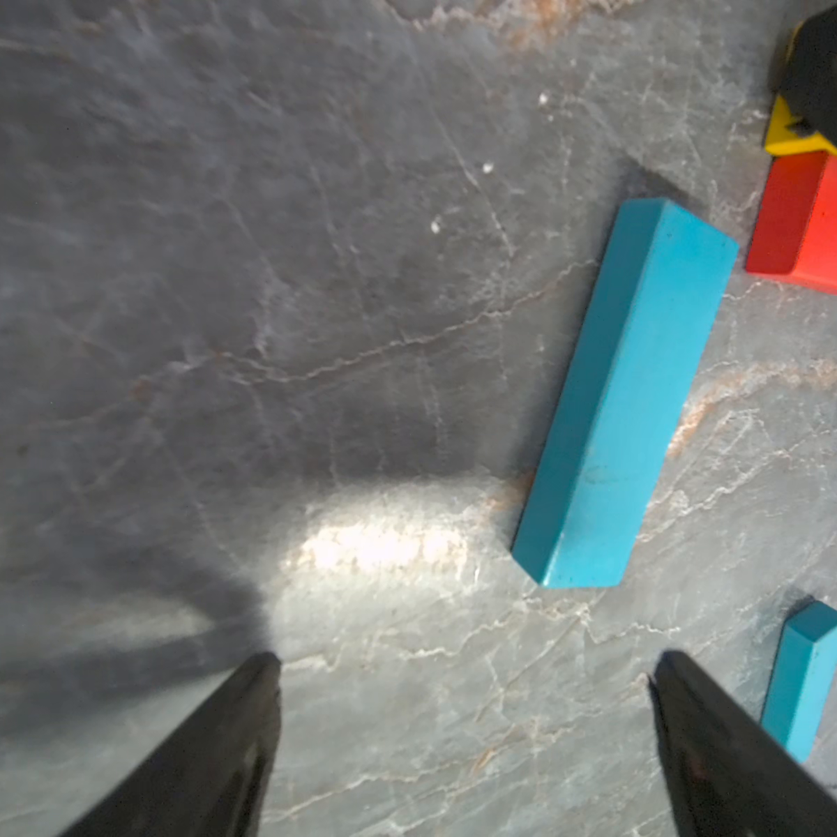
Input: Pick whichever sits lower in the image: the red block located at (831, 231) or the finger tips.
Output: the finger tips
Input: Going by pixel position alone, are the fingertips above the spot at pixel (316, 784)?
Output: yes
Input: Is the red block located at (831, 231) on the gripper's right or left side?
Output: right
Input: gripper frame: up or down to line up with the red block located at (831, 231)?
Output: up
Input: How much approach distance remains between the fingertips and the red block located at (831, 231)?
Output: roughly 7.6 cm
